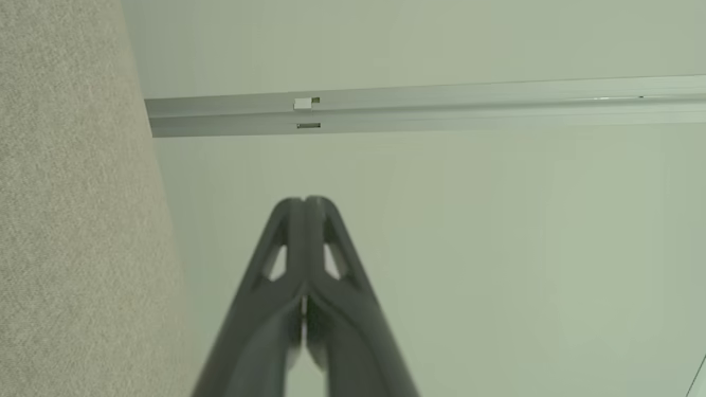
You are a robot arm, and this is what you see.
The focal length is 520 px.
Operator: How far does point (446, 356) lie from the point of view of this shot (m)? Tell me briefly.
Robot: Close to 0.941 metres.
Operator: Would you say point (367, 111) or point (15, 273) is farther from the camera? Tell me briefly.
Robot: It's point (367, 111).
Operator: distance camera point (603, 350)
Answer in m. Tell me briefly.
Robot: That's 0.953 metres.
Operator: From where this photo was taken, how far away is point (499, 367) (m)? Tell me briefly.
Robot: About 0.961 metres.
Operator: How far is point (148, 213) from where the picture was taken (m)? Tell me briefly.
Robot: 0.383 metres, roughly.
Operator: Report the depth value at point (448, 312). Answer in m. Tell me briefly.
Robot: Looks like 0.893 metres.
